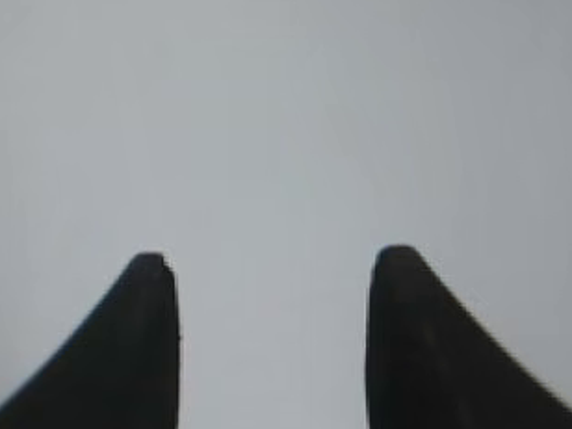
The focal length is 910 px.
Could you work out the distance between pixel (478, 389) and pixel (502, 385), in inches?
0.1 in
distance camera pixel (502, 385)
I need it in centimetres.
8.7 cm
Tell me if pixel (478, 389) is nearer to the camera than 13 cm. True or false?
True
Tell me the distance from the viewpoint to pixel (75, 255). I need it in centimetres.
36.9 cm
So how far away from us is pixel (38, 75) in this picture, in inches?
16.4 in
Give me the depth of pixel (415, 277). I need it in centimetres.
10.9 cm
